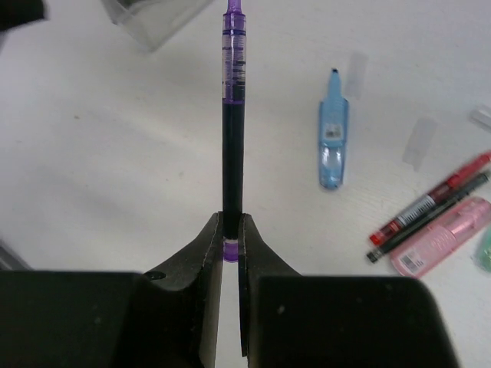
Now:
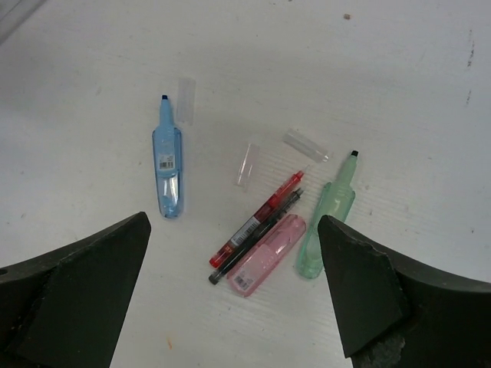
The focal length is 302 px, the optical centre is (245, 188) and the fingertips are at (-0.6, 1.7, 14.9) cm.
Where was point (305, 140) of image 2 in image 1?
out of view
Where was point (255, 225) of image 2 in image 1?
[429, 205]
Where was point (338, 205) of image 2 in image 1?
out of view
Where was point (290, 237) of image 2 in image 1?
[474, 221]
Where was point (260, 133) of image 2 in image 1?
[439, 109]
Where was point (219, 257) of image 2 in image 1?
[381, 234]
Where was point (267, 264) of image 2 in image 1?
[442, 248]
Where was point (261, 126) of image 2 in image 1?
[441, 102]
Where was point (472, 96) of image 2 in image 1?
out of view
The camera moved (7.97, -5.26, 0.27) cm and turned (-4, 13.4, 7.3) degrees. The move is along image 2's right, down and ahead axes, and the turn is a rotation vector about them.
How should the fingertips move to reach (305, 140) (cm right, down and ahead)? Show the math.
In image 1: out of view, so can't triangulate
Estimated depth ≈ 27.1 cm
Right of the camera = (x − centre x) × depth / focal length = (305 − 245) × 27.1 / 302 = 5.4 cm
Down from the camera = (y − centre y) × depth / focal length = (140 − 188) × 27.1 / 302 = -4.3 cm
From the fingertips = (right, down, depth) − fingertips = (5.4, -4.3, 27.1) − (-0.6, 1.7, 14.9) = (6.0, -6.0, 12.2) cm
Would the fingertips close on that exact spot? no
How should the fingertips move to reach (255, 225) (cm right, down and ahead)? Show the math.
In image 1: (429, 205)
Lens distortion: small
With the camera's turn undone = (429, 205) rotated by (4, -13.4, -7.3) degrees = (342, 166)
Shift in x = 342 − 255 = 87 px
Pixels from centre = 342 − 245 = 97 px
Depth = (focal length × move right − pixels from centre × move ahead) / shift = (302 × 7.97 − 97 × 0.27) / 87 = (2406.94 − 26.19) / 87 = 2380.75 / 87 = 27.4 cm
Right of the camera = (x − centre x) × depth / focal length = (255 − 245) × 27.4 / 302 = 0.9 cm
Down from the camera = (y − centre y) × depth / focal length = (225 − 188) × 27.4 / 302 = 3.4 cm
From the fingertips = (right, down, depth) − fingertips = (0.9, 3.4, 27.4) − (-0.6, 1.7, 14.9) = (1.5, 1.7, 12.5) cm
Would the fingertips close on that exact spot? no
